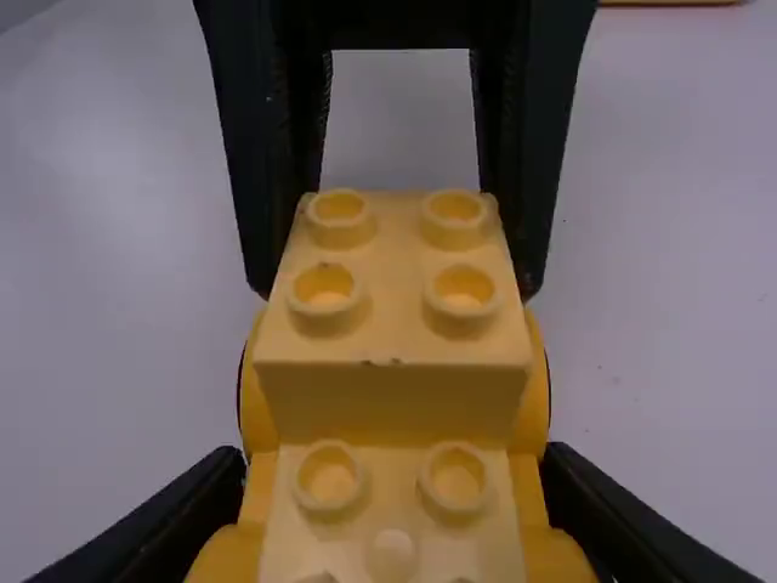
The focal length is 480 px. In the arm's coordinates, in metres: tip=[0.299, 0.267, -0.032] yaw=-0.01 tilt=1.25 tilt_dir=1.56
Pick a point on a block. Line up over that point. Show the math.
Block: at (395, 273)
Spot straight below the gripper: (393, 471)
Gap right in the image ≈ 0.000 m
Gap up in the image ≈ 0.007 m
Image right, in the arm's axes = (cos(yaw), sin(yaw)) = (cos(-0.01), sin(-0.01)) = (1.000, -0.010)
Image up, in the arm's axes = (-sin(yaw), cos(yaw)) = (0.010, 1.000)
Move = gap right × image right + gap up × image up = 0.000 × (1.000, -0.010) + 0.007 × (0.010, 1.000) = (0.000, 0.007) m
New position = tip + move = (0.299, 0.267) + (0.000, 0.007) = (0.299, 0.274) m
Distance to move = √(0.000² + 0.007²) = 0.007 m
Already lined up (within 0.02 m)? 0.007 < 0.02, so yes
